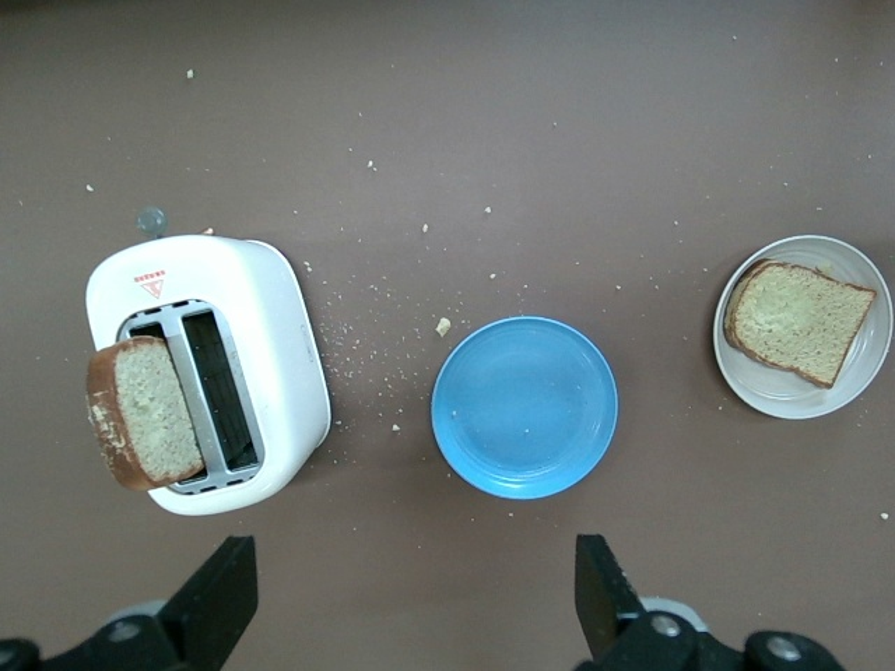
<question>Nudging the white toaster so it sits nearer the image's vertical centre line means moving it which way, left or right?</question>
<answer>Right.</answer>
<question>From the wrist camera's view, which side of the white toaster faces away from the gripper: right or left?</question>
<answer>Left.</answer>
